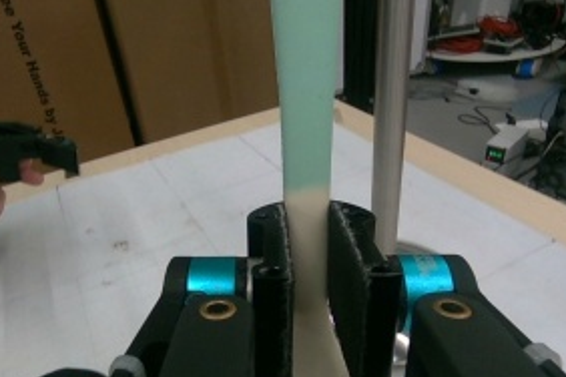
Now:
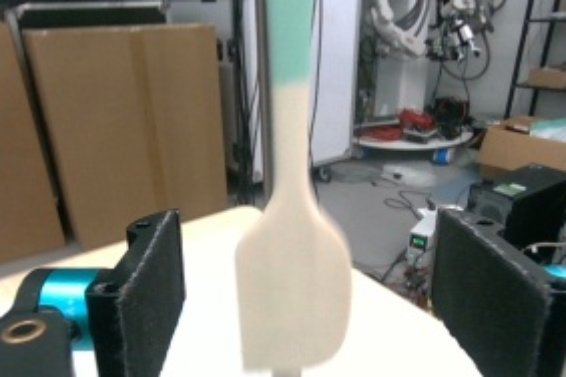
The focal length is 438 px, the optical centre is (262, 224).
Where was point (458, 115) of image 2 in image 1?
[550, 20]
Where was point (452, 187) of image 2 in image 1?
[536, 100]
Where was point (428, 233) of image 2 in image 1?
[507, 145]
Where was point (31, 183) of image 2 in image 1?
[104, 101]
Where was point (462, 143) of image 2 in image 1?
[552, 52]
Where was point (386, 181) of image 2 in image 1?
[461, 97]
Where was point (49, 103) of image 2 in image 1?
[118, 18]
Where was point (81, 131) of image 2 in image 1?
[149, 47]
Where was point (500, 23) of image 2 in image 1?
out of view
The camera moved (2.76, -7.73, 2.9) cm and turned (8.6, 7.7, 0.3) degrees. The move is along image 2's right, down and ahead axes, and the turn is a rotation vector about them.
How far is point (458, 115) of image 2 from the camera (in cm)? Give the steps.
Same point in image 1: (550, 20)
Lens distortion: small
Corrected for the turn = (550, 20) rotated by (-8.6, -7.7, -0.3) degrees = (459, 105)
Shift in y = 105 − 115 = -10 px
Pixels from centre = 105 − 224 = -119 px
Depth = (focal length × move down − pixels from centre × move ahead) ÷ shift = (438 × (-7.73) − (-119) × 2.9) ÷ (-10) = (-3385.74 − (-345.1)) ÷ (-10) = -3040.64 ÷ (-10) = 304.1 cm
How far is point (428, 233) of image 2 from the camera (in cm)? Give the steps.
Same point in image 1: (507, 145)
Lens distortion: small
Corrected for the turn = (507, 145) rotated by (-8.6, -7.7, -0.3) degrees = (431, 213)
Shift in y = 213 − 233 = -20 px
Pixels from centre = 213 − 224 = -11 px
Depth = (focal length × move down − pixels from centre × move ahead) ÷ shift = (438 × (-7.73) − (-11) × 2.9) ÷ (-20) = (-3385.74 − (-31.9)) ÷ (-20) = -3353.84 ÷ (-20) = 167.7 cm
